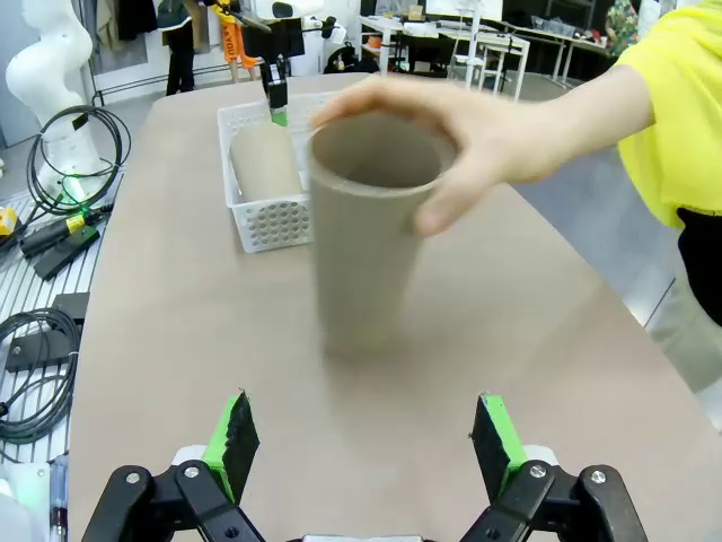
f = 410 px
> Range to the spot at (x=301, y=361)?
355 mm
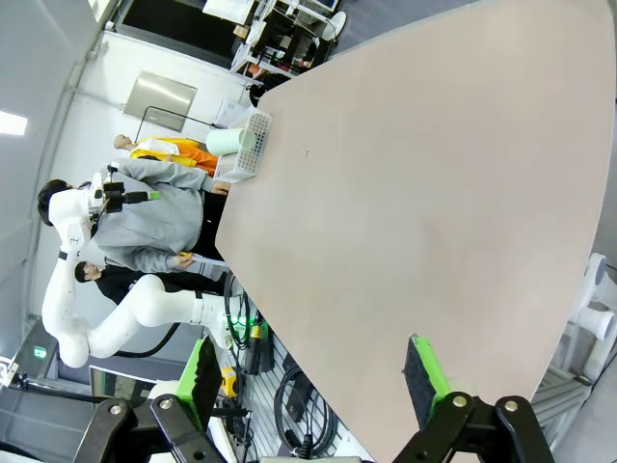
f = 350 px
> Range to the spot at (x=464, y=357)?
303 mm
